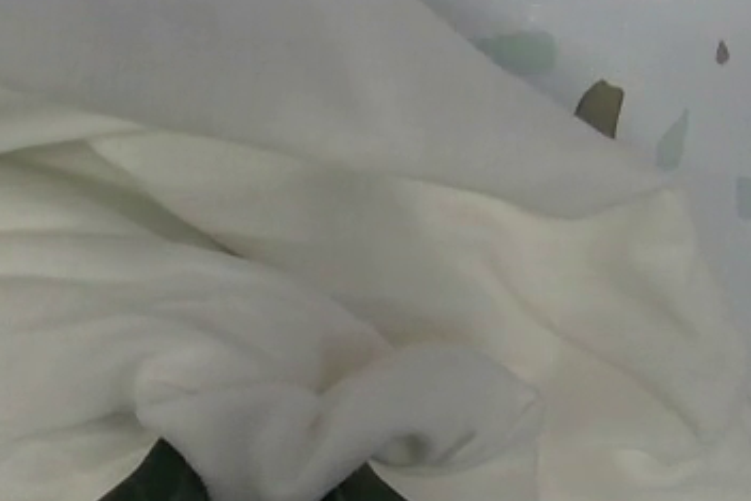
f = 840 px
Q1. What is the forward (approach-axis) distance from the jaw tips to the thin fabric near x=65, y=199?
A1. 6.7 centimetres

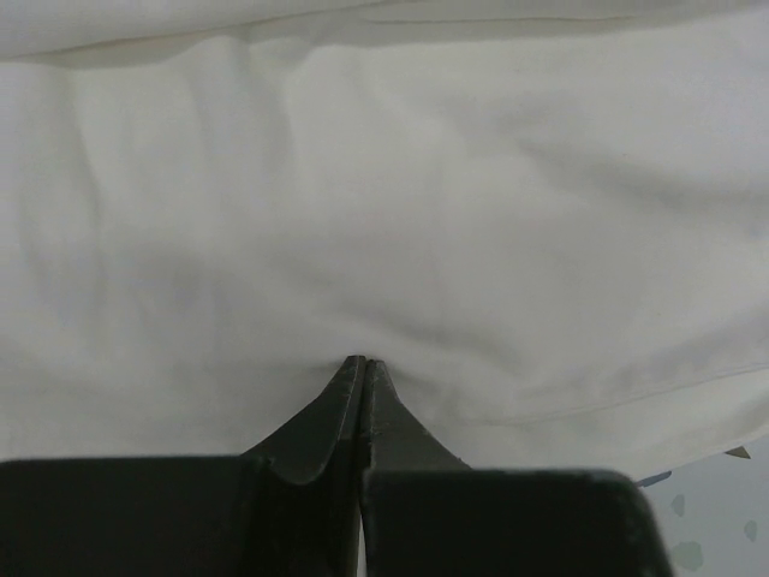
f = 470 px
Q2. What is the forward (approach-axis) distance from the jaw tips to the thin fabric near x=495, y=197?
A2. 3.9 centimetres

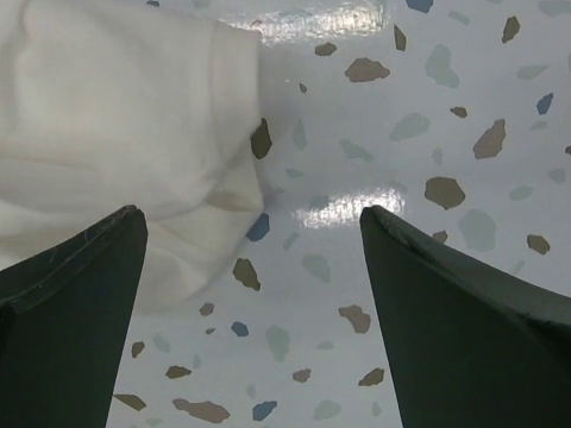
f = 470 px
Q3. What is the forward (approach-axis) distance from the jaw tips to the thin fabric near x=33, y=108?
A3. 7.7 centimetres

